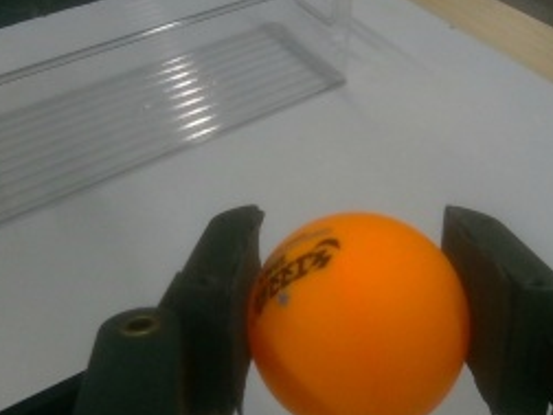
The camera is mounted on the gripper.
Give me the direct distance from pixel (119, 126) to the orange ball at (356, 319). Give it in centimeters. Roughly is fine. -> 25
Give me the direct distance from pixel (253, 18) to pixel (205, 323). Give it in centimeters. Roughly is fine. -> 33
Give me the direct distance from pixel (224, 334) to pixel (483, 25). Give it in centimeters. Roughly is fine. -> 40
Give me the direct distance from pixel (23, 9) to pixel (310, 236). Give it in centimeters. Roughly is fine. -> 27
Is the orange ball at (356, 319) more than 5 cm from where the picture was taken? True or false? -> true
Looking from the camera, how much further away is pixel (253, 18) than pixel (310, 236)? Give it in centimeters. Roughly is fine. -> 28
what's the gap in depth from pixel (205, 323) to pixel (119, 126)
Give it in centimeters. Roughly is fine. -> 22
